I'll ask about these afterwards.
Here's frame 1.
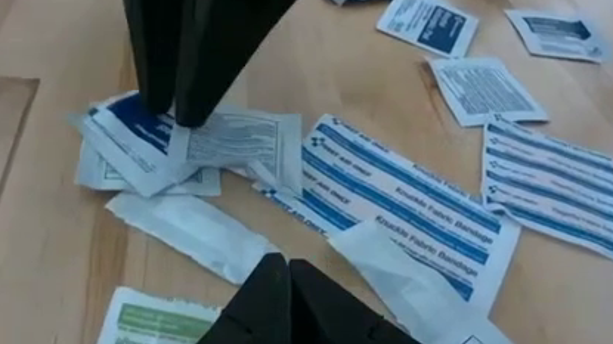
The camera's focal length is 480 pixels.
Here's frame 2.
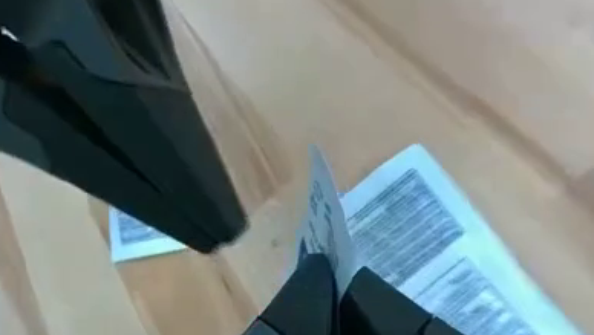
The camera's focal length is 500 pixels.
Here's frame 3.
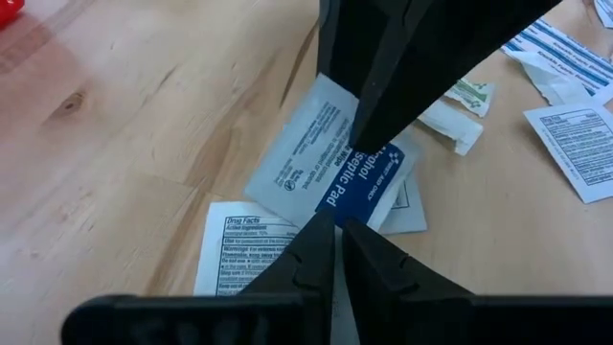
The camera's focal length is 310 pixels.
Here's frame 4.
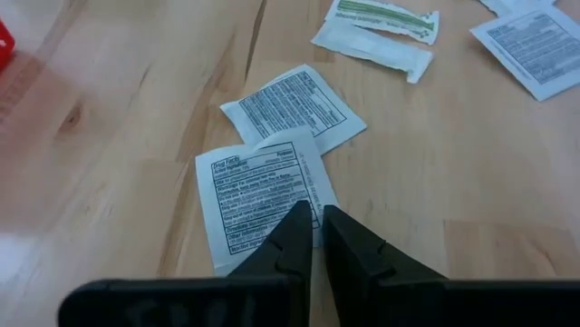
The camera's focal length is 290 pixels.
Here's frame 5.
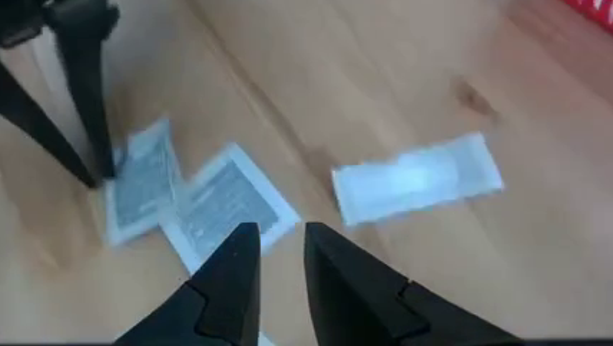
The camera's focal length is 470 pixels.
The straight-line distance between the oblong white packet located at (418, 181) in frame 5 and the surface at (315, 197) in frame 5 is 42 millimetres.
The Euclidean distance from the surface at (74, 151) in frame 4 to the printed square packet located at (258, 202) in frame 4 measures 93 millimetres.
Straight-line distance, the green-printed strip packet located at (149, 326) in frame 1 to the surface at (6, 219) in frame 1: 61 millimetres.
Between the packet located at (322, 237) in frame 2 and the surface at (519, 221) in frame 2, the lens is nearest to the packet located at (322, 237) in frame 2.
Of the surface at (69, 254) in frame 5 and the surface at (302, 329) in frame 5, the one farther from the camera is the surface at (69, 254) in frame 5.
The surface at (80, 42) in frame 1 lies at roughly 213 millimetres from the camera.
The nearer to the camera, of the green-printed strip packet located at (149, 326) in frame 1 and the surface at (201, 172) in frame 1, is the green-printed strip packet located at (149, 326) in frame 1.
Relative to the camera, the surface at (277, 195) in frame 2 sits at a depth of 183 millimetres.
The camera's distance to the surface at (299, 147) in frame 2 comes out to 186 millimetres.
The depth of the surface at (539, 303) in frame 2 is 135 millimetres.
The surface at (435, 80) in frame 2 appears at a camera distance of 172 millimetres.
